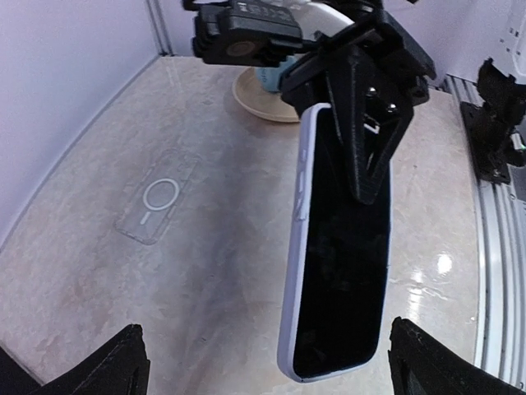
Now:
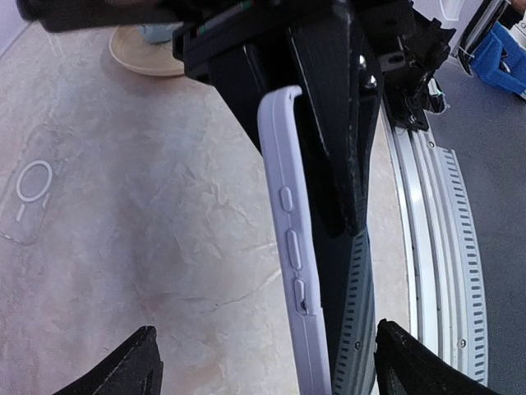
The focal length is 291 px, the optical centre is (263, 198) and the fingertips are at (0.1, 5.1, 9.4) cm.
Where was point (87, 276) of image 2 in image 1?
[200, 278]
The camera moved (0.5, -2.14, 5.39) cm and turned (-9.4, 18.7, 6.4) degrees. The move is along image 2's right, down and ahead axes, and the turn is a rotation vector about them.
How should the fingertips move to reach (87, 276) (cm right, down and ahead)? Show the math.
Same point in image 1: (200, 278)
Lens distortion: too large to triangulate
Depth ~ 23.8 cm
Right of the camera ~ -17.0 cm
Down from the camera ~ 7.6 cm
From the fingertips = (right, down, depth) - fingertips = (-17.0, 7.6, 23.8) - (0.1, 5.1, 9.4) = (-17.1, 2.5, 14.4) cm
Is that point where the fingertips would close? no
